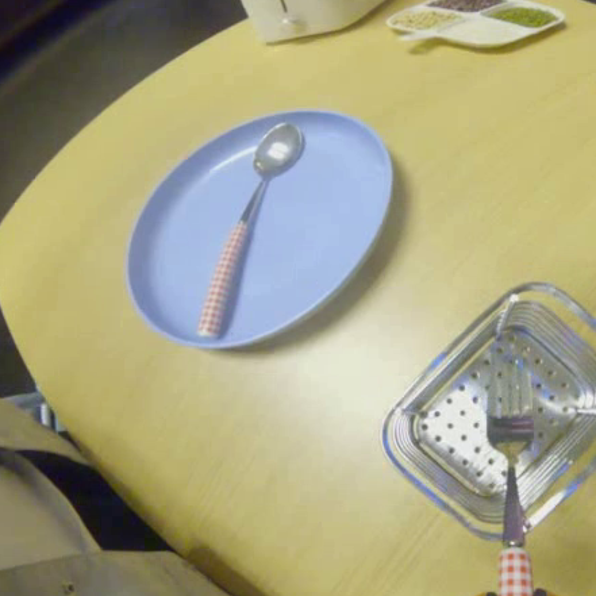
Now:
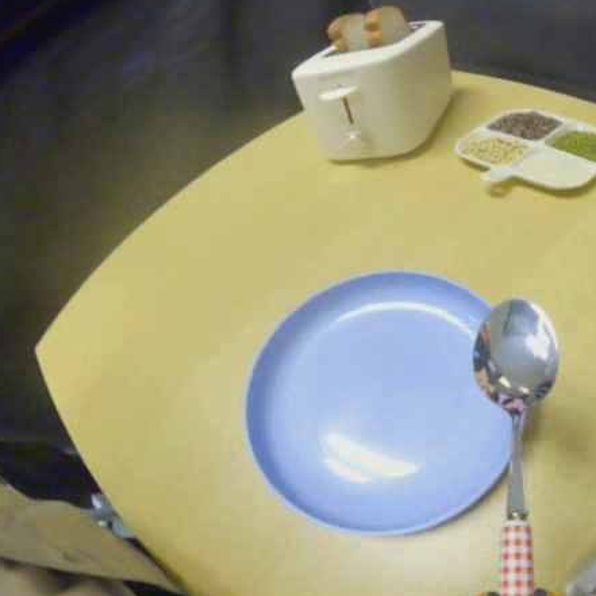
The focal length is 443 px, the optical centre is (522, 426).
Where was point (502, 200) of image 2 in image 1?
[423, 57]
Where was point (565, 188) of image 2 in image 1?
[490, 45]
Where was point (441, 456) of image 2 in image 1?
[307, 286]
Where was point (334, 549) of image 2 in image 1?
[205, 391]
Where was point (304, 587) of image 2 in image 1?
[179, 434]
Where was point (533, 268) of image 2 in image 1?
[437, 111]
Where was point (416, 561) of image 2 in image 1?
[277, 399]
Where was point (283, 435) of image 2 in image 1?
[170, 282]
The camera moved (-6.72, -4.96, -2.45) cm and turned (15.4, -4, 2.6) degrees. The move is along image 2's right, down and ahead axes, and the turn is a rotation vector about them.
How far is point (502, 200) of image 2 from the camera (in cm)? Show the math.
In image 1: (423, 57)
Lens distortion: too large to triangulate
Estimated depth ≈ 38.2 cm
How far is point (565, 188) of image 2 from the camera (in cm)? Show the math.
In image 1: (490, 45)
Lens distortion: too large to triangulate
Estimated depth ≈ 37.3 cm
